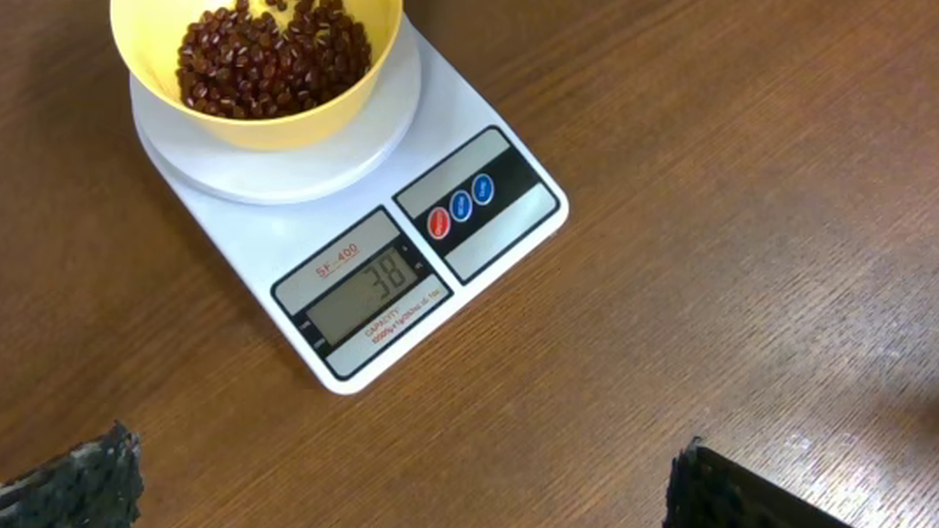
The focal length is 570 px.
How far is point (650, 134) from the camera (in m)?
0.322
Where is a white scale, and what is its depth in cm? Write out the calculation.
Location: (364, 258)
Edge pixels: (223, 253), (453, 69)
Apparent size = sqrt((453 - 223)^2 + (253 - 69)^2) = 295 px
Physical size ≈ 15.1 cm
Distance = focal length * physical size / apparent size = 570 * 15.1 / 295 = 29.2 cm
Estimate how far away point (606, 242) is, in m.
0.302
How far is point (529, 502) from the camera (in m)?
0.263
